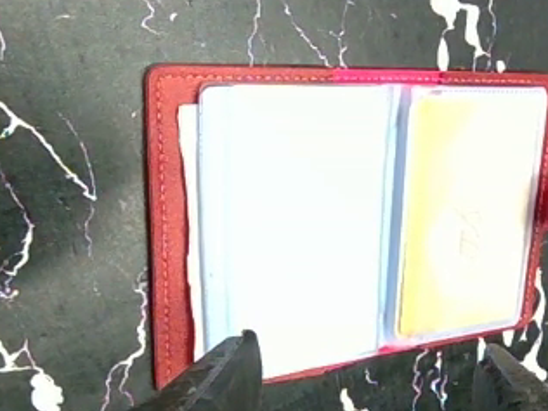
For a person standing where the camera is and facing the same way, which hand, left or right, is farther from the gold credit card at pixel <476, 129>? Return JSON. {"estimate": "left"}
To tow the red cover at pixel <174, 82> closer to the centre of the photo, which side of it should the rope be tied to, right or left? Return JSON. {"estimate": "right"}
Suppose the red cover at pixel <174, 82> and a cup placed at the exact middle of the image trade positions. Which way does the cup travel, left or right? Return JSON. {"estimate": "left"}
